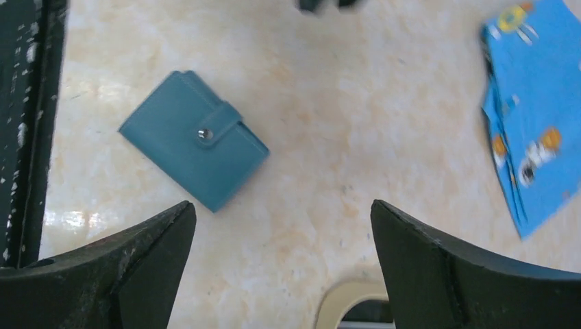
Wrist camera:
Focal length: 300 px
* **the card holder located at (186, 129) distance (gripper tips):** 0.135m.
